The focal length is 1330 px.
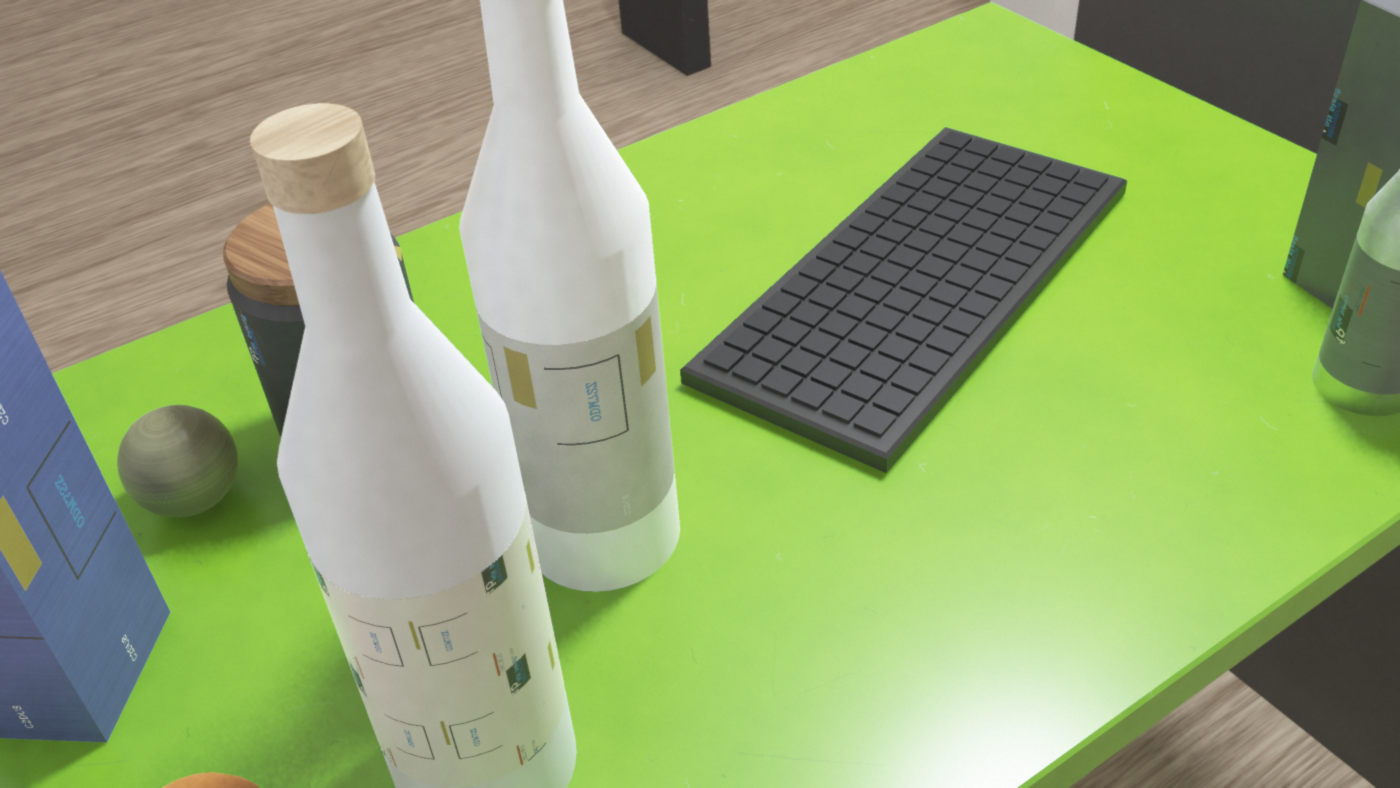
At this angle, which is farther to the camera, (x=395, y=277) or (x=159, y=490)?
(x=159, y=490)

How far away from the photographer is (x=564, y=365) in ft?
1.75

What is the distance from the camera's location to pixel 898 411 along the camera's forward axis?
0.68 meters

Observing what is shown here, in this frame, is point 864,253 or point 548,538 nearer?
point 548,538

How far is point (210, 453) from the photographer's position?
25.64 inches

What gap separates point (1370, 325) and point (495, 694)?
0.46 m

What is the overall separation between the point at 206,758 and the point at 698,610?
0.22 meters

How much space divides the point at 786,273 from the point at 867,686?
11.30 inches

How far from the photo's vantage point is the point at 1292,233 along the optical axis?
80.7 cm

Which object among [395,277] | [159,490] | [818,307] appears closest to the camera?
[395,277]

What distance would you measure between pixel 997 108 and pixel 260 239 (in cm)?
53.7

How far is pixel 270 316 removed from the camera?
2.021 ft

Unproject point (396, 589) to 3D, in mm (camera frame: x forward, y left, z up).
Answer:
(428, 98, -63)

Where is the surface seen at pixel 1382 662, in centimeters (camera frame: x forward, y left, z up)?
(116.9, -60.2, -23.7)

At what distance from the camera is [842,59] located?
2.38m

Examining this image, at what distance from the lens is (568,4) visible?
8.581ft

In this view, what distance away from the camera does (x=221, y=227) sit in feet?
6.82
